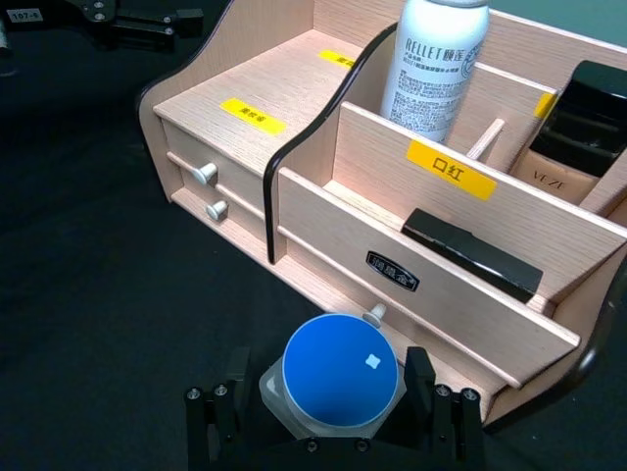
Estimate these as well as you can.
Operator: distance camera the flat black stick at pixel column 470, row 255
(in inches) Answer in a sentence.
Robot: The camera sees the flat black stick at pixel column 470, row 255 at a depth of 8.2 in.
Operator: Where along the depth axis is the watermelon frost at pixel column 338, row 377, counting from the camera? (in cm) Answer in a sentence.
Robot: From where the picture was taken, the watermelon frost at pixel column 338, row 377 is about 17.5 cm away.
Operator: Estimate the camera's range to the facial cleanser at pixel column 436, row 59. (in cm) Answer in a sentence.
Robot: From the lens, the facial cleanser at pixel column 436, row 59 is about 18.6 cm away.
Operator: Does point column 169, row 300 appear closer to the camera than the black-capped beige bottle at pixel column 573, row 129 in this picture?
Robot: nope
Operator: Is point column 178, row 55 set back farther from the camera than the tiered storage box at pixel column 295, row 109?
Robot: yep
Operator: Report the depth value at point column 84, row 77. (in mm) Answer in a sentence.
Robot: From the viewpoint of this photo, point column 84, row 77 is 430 mm away.
